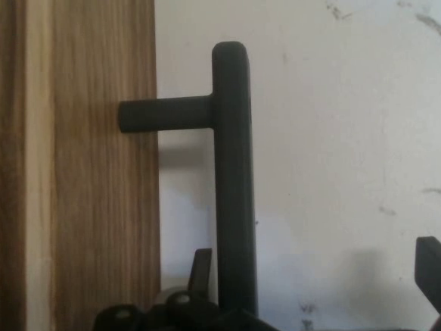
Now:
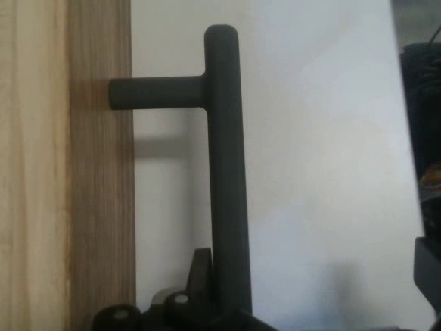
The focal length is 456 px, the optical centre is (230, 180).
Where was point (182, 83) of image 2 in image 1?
moved
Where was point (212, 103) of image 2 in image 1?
moved
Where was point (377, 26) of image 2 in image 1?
out of view
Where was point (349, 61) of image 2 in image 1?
out of view
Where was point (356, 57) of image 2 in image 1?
out of view
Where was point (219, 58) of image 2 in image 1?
moved
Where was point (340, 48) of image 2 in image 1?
out of view
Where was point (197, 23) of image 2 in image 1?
out of view
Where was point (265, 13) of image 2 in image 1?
out of view
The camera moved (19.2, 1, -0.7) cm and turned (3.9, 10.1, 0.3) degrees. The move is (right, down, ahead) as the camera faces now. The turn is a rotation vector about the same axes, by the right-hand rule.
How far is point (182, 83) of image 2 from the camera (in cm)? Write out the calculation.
In image 1: it moved, so can't triangulate
Depth ≈ 17.3 cm
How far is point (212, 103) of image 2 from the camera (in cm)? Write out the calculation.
In image 1: it moved, so can't triangulate
Depth ≈ 16.7 cm
